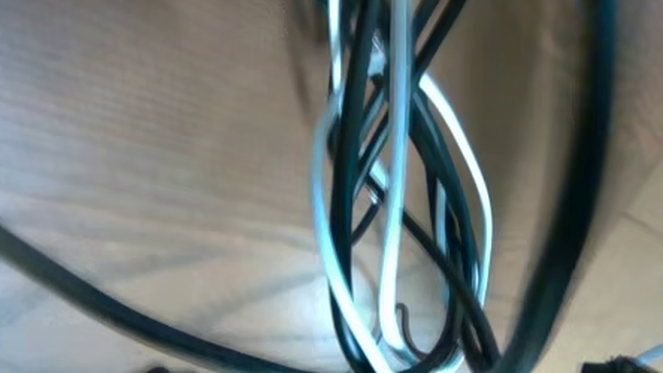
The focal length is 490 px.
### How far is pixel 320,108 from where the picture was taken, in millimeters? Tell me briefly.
The distance from the camera to pixel 320,108 is 239 millimeters.

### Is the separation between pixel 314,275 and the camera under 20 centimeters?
No.

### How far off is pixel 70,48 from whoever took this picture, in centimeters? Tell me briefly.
From where the picture was taken, pixel 70,48 is about 16.4 centimeters away.

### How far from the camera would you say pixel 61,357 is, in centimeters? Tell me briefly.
Along the camera's viewing axis, pixel 61,357 is 21.9 centimeters out.

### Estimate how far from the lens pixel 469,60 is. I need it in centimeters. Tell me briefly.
Pixel 469,60 sits 29.1 centimeters from the camera.

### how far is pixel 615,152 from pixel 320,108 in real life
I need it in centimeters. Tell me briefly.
Straight-line distance, pixel 320,108 to pixel 615,152: 47.9 centimeters.

